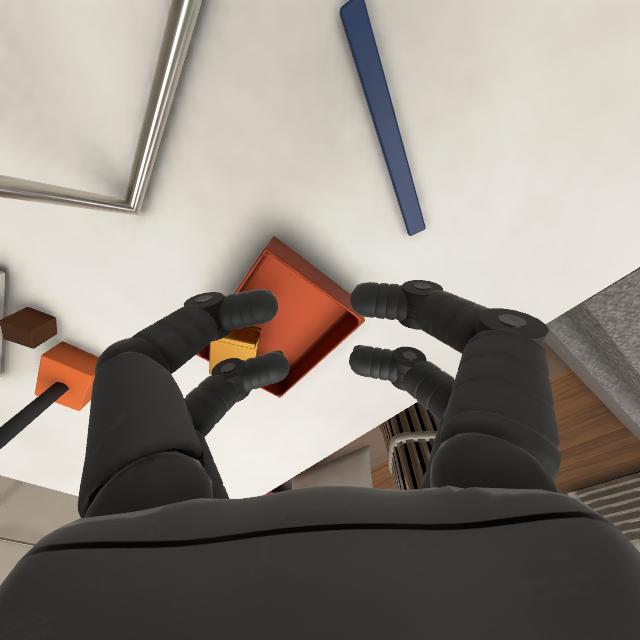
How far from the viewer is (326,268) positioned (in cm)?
25.8

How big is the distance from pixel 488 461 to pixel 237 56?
10.39 inches

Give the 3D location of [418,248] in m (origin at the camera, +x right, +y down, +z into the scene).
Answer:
(0.099, -0.072, 0.243)

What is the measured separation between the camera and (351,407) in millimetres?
386

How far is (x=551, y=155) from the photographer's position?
197mm

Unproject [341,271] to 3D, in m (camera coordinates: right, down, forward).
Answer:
(0.023, -0.052, 0.259)

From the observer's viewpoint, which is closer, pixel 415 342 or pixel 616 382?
pixel 415 342

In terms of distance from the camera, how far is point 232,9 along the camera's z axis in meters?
0.16

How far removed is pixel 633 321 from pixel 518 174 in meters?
0.67

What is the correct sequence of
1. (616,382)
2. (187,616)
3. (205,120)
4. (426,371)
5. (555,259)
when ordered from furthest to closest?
1. (616,382)
2. (555,259)
3. (205,120)
4. (426,371)
5. (187,616)

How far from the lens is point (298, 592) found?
0.075 ft

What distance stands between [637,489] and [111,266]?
3.24m

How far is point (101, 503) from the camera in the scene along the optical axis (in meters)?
0.04

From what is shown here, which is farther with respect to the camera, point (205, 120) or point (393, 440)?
point (393, 440)

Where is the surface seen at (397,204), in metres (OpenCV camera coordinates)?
(0.071, -0.106, 0.221)

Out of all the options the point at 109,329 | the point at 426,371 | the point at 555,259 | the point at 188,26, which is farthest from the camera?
the point at 109,329

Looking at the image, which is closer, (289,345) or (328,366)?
(289,345)

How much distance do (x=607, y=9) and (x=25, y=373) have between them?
2.377ft

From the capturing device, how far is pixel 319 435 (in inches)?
17.02

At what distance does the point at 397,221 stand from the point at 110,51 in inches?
9.89

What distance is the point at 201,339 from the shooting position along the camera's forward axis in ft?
0.30

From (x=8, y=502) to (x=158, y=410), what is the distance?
299.0cm

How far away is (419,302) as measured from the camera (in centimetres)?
9.5
